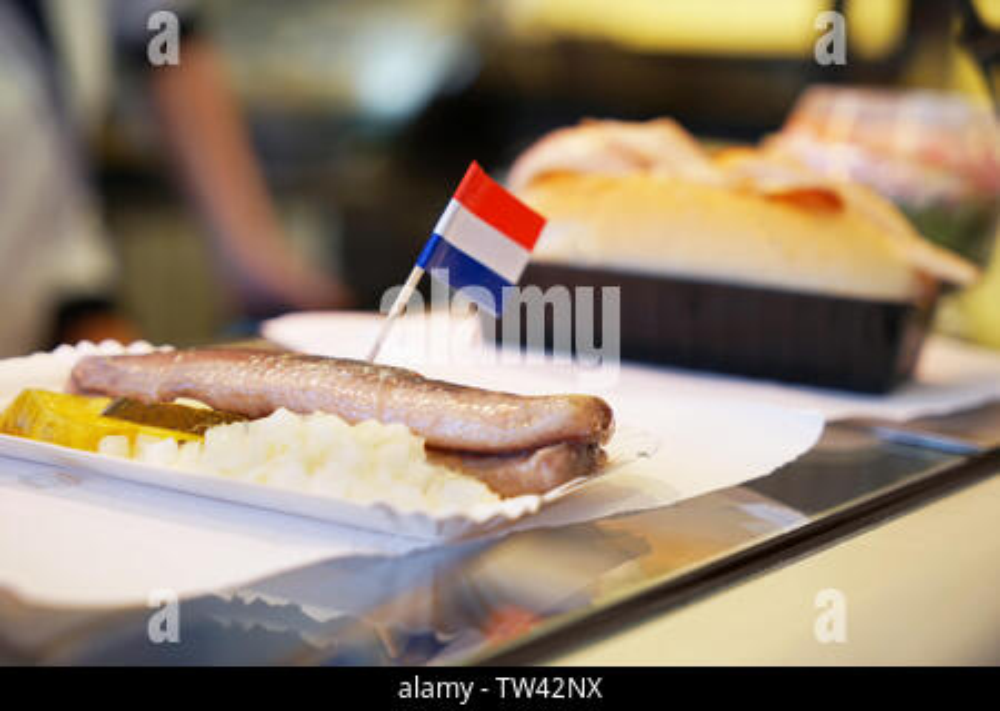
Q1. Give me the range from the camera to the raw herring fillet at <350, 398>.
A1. 0.518 meters

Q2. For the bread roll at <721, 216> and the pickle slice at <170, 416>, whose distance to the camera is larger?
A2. the bread roll

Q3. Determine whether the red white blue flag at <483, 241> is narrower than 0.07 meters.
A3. yes

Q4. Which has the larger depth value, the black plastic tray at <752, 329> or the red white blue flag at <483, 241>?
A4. the black plastic tray

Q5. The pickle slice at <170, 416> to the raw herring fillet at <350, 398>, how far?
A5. 0.047 meters

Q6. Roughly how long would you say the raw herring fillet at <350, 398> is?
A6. 0.134 meters

